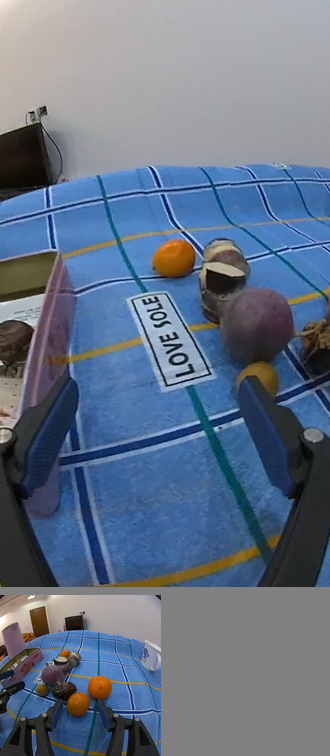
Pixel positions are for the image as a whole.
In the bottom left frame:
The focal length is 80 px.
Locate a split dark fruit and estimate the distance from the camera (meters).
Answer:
(64, 689), 0.120 meters

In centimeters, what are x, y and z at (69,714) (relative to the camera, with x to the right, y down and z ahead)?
(-1.9, 6.8, 12.1)

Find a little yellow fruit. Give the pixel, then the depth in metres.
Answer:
[42,690], 0.144 metres

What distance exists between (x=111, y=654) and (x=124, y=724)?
268 millimetres

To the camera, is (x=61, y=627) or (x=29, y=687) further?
(x=61, y=627)

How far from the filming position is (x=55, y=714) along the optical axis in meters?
0.076

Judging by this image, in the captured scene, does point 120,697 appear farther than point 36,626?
No

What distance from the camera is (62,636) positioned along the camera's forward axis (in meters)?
0.356

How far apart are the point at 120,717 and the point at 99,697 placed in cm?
6.2

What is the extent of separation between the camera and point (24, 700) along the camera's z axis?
0.141 m

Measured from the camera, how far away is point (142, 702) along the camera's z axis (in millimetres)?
118

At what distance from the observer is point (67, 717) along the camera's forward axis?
4.58 inches

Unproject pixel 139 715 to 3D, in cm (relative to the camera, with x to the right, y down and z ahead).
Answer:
(11.6, 7.6, 10.0)

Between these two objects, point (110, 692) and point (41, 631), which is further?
point (41, 631)

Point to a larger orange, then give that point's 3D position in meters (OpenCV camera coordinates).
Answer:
(99, 687), at (0.033, 0.020, 0.125)

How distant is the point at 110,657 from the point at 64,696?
0.216m

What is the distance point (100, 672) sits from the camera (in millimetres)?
199

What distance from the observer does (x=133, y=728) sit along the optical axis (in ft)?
0.156

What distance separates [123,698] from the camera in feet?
0.445

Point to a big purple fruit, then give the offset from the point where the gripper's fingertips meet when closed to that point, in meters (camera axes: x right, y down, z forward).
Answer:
(52, 675), offset (-0.055, -0.045, 0.016)

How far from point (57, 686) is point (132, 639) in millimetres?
385
